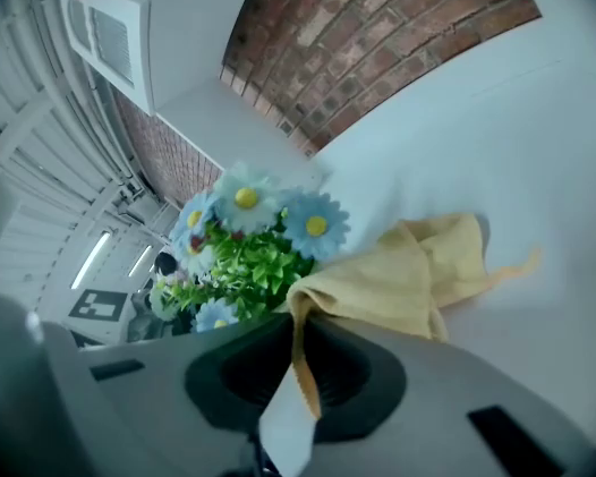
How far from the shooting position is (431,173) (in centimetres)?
19.2

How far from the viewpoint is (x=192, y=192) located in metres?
1.67

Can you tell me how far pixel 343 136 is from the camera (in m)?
0.43

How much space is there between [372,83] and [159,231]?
314.7 cm

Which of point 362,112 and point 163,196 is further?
point 163,196

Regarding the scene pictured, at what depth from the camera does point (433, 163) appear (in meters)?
0.20

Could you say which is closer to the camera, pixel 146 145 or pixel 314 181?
pixel 314 181

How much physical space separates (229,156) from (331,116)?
33.1 centimetres

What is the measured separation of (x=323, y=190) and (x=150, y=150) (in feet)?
6.44

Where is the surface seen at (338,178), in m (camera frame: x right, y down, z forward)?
(0.114, -0.169, 0.459)

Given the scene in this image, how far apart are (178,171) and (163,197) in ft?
6.63

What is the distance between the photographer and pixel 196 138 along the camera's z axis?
0.36 m

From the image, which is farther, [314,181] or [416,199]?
[314,181]

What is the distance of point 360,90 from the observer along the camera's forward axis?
348mm

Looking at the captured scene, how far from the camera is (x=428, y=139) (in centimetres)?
22.2

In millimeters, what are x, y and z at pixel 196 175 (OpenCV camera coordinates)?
(-857, -530, 1265)

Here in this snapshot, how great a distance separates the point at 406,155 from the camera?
25.5cm

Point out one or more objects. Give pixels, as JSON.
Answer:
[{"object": "yellow cloth", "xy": [407, 274]}, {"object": "flowers", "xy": [252, 240]}]
